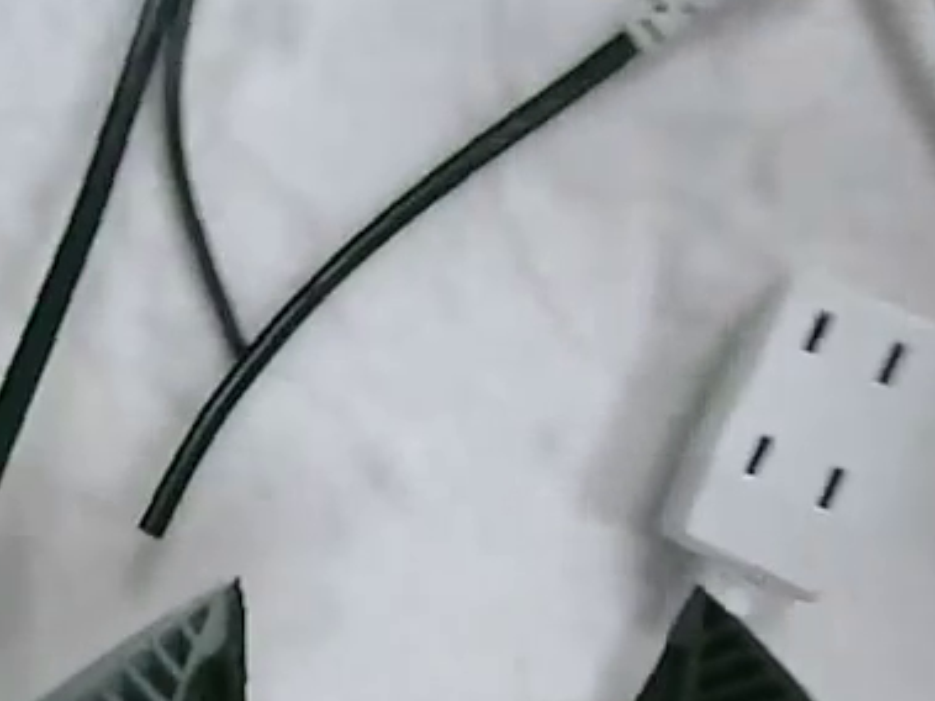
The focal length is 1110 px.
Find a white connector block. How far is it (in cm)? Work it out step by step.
Position in the image: (795, 465)
Opposite edges: (750, 582), (863, 298)
Span in pixels = √((863 − 750)² + (582 − 298)²) = 306 px
True span ≈ 5.0 cm
Distance from the camera = focal length × true span ÷ span in pixels = 1110 × 5.0 ÷ 306 = 18.1 cm
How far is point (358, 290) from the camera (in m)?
0.211
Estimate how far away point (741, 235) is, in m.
0.198
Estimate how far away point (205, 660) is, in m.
0.110
